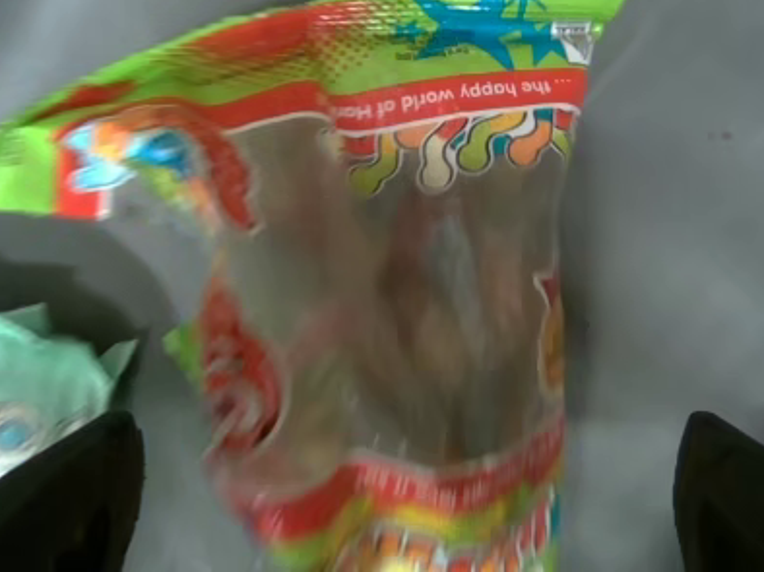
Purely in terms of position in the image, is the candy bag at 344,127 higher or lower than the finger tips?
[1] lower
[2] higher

2

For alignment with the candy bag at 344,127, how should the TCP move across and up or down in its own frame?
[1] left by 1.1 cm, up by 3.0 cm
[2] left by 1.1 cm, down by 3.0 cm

1

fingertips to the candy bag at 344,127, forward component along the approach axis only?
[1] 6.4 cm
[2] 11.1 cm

1

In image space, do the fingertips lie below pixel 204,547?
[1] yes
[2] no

2

